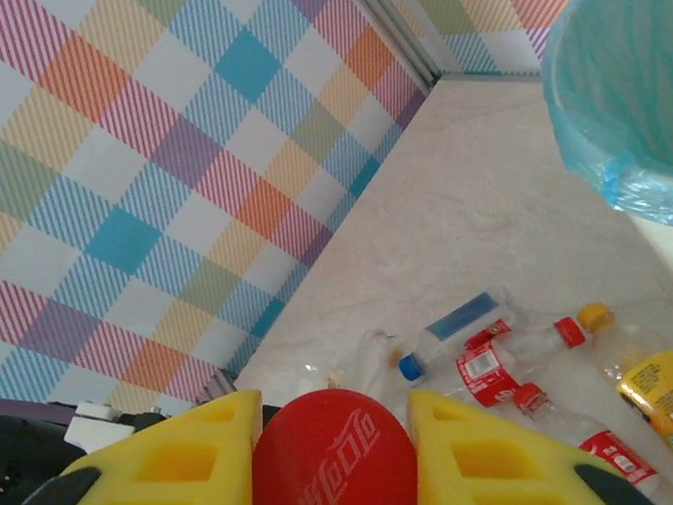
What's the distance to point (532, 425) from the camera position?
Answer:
Roughly 48.5 cm.
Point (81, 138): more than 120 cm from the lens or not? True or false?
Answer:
false
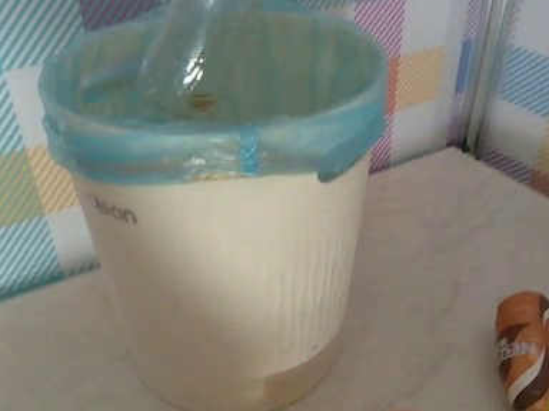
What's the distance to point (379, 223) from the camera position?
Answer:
Roughly 76.0 cm.
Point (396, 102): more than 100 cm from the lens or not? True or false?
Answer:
false
